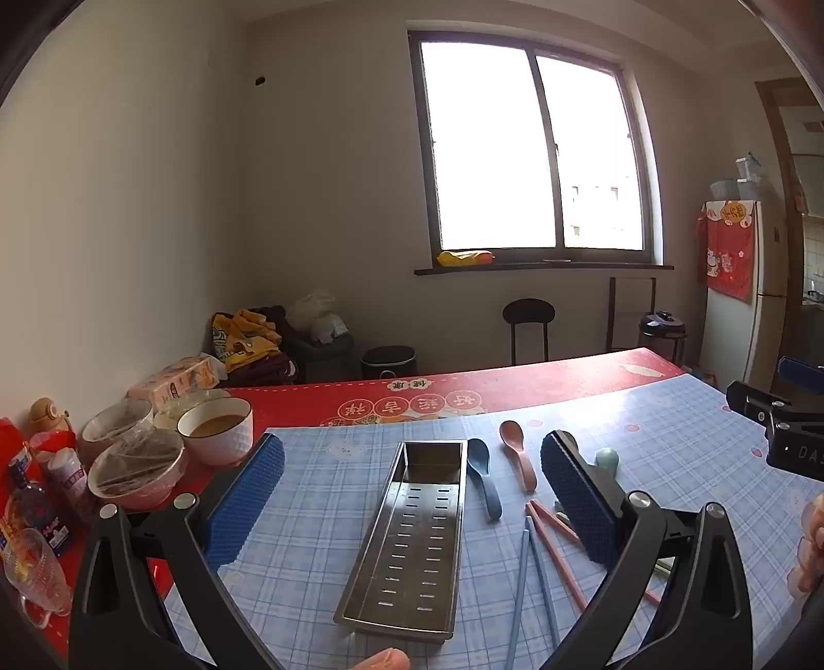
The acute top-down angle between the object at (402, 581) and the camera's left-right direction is 81°.
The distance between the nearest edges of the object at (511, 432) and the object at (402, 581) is 0.069 m.
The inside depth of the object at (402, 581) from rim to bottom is 0.040 m.
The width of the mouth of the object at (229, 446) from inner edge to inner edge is 0.141 m.
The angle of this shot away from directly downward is 75°.
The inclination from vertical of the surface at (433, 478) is 89°.
